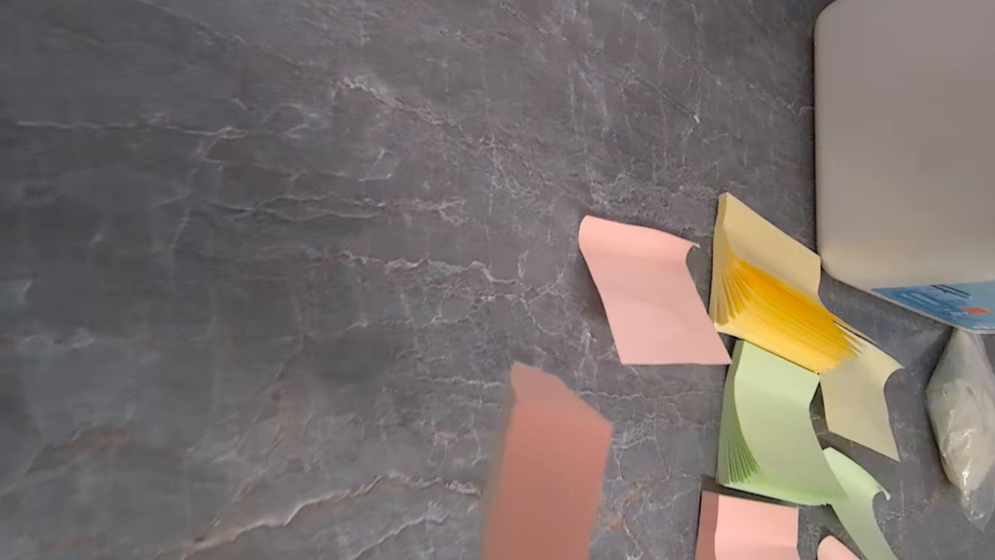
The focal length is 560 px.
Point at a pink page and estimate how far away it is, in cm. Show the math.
Position in the image: (654, 306)
Opposite edges: (629, 224), (674, 363)
Size in the image = sqrt((674 - 629)^2 + (363 - 224)^2) = 146 px
Physical size: about 6.6 cm
Depth = focal length * physical size / size in the image = 560 * 6.6 / 146 = 25.3 cm
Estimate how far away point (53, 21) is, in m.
0.155
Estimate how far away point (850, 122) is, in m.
0.362
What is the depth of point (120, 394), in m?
0.157
